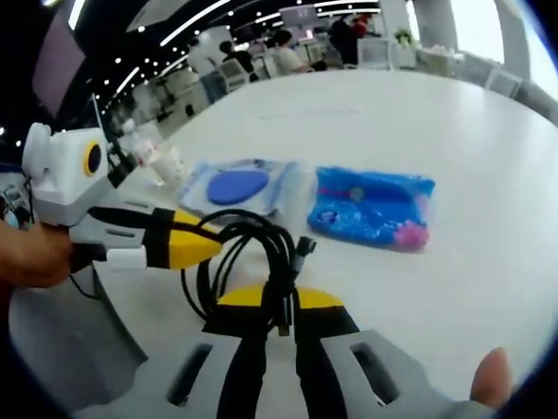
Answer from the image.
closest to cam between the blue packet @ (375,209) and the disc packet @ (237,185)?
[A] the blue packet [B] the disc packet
A

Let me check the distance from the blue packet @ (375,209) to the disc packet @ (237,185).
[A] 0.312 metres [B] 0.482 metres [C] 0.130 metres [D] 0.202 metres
D

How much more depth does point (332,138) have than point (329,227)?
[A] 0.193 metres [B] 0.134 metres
B

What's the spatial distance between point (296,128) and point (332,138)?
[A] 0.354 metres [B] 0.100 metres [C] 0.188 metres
B

